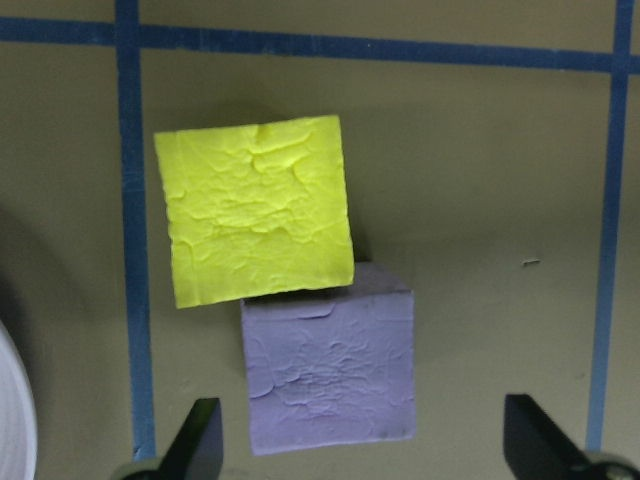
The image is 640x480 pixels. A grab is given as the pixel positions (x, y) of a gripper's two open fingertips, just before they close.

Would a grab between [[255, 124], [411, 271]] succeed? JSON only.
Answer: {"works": false, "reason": "finger_hits_object"}

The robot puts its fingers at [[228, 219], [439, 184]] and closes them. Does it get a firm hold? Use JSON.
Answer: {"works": false, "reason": "finger_hits_object"}

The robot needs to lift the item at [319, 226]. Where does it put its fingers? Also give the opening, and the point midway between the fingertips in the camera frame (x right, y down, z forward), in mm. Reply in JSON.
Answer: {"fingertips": [[151, 219], [359, 194]], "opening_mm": 83, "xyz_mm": [-27, -12, 184]}

